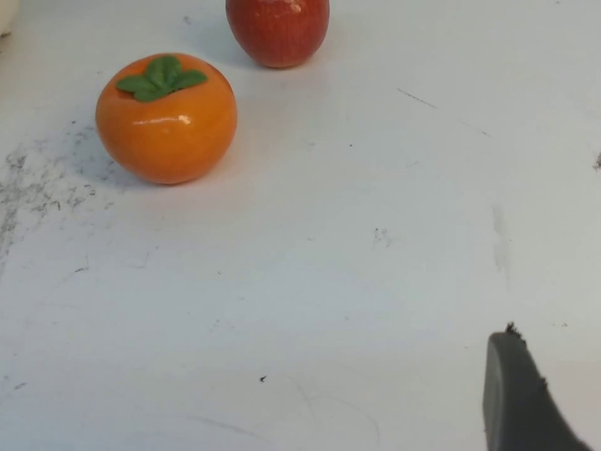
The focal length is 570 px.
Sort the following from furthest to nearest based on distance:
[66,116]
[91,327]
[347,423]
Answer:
[66,116] > [91,327] > [347,423]

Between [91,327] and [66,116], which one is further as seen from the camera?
[66,116]

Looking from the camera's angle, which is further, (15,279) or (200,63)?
(200,63)

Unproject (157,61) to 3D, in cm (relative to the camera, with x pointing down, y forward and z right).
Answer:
(-10.1, 36.1, -8.7)

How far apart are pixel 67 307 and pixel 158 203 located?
8.3 centimetres

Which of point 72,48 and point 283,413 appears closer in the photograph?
point 283,413

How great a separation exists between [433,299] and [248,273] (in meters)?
0.098

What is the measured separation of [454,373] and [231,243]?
143 mm

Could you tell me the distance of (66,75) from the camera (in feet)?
1.600

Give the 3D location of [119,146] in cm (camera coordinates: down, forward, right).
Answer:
(-4.5, 33.7, -10.3)

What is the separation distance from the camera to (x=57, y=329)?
29.0 cm

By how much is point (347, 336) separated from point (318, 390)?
3.1 centimetres

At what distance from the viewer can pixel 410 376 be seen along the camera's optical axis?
249mm

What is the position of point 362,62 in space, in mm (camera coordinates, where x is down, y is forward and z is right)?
(-134, 467, 51)

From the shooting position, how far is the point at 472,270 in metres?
0.290

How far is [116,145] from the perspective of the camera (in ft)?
1.107

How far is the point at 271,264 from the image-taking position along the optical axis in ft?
1.011

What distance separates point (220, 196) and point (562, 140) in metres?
0.225

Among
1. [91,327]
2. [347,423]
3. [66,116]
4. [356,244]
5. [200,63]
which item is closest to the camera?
[347,423]

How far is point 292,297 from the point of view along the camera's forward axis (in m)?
0.290

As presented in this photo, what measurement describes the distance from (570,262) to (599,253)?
1.8 centimetres

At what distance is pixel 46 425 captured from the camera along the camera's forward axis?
252 mm

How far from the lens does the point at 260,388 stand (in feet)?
0.830
